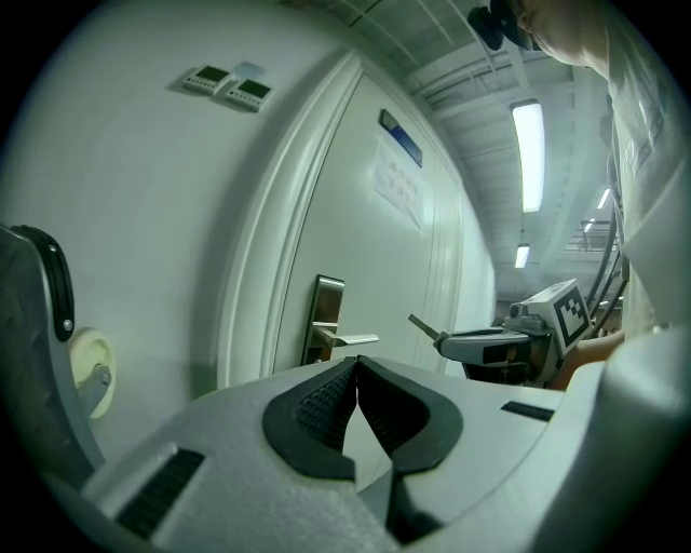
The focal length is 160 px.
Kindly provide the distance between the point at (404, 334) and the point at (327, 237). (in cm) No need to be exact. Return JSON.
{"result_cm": 44}

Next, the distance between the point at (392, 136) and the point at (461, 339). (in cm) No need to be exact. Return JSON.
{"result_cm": 70}

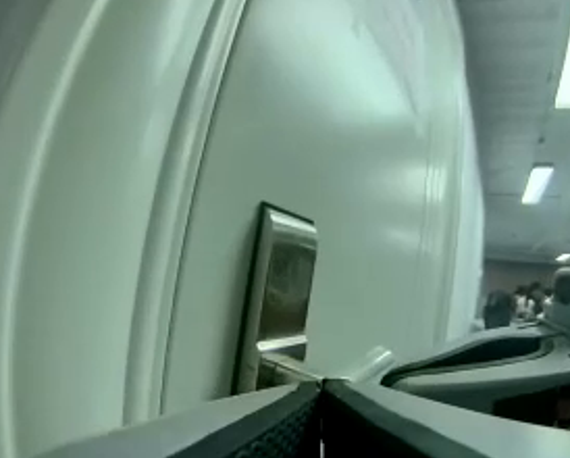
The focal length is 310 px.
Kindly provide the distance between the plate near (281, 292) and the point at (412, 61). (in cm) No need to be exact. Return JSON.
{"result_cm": 54}

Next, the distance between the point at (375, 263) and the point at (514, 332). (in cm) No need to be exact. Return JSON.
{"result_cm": 27}

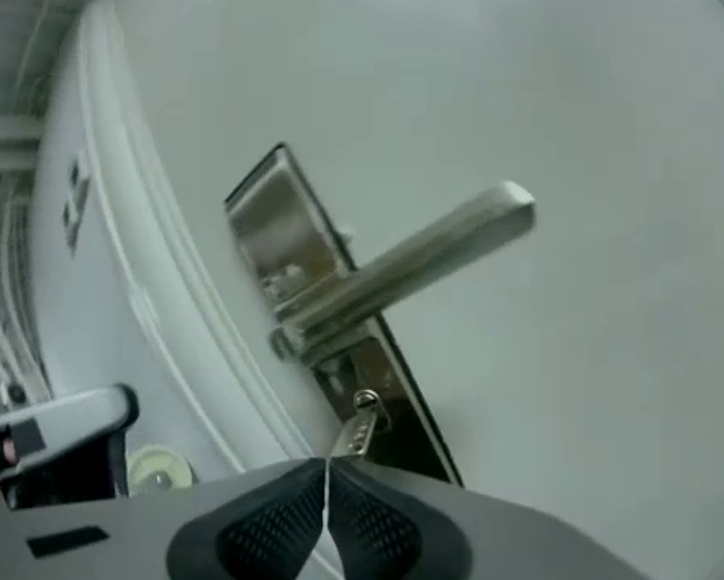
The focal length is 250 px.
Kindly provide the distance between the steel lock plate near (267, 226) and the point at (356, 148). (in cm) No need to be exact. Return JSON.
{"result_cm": 8}

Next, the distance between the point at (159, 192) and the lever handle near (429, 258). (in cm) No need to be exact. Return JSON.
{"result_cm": 29}

